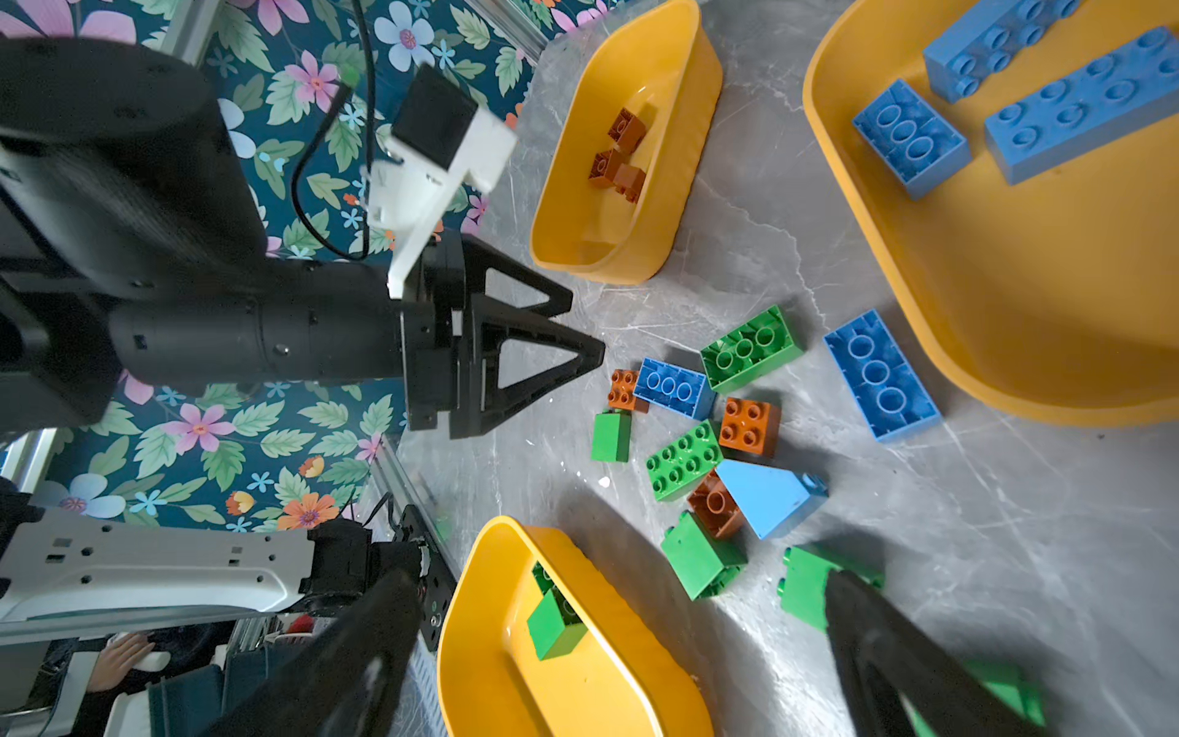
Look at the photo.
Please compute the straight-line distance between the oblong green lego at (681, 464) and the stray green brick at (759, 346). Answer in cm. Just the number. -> 9.5
